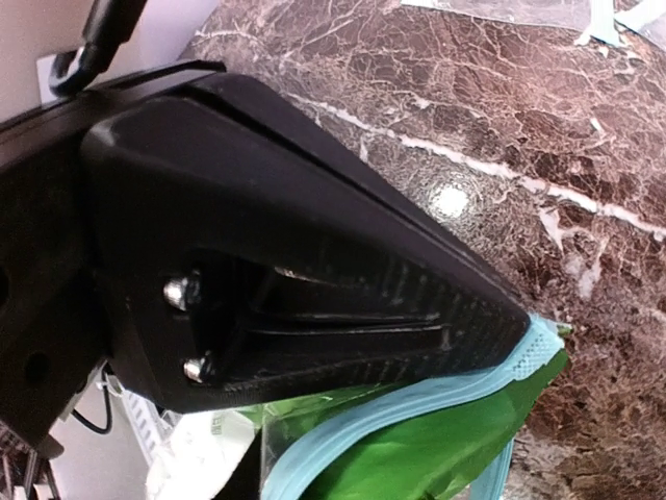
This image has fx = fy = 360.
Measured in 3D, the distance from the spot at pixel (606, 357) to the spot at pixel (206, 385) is 145 mm.
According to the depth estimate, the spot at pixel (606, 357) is 108 mm from the camera.
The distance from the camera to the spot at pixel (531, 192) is 140 mm.
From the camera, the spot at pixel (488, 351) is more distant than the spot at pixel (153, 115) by 21 mm.
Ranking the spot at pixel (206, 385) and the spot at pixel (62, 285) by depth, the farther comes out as the spot at pixel (206, 385).
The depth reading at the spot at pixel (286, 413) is 78 mm.
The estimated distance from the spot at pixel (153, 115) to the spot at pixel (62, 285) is 27 mm.
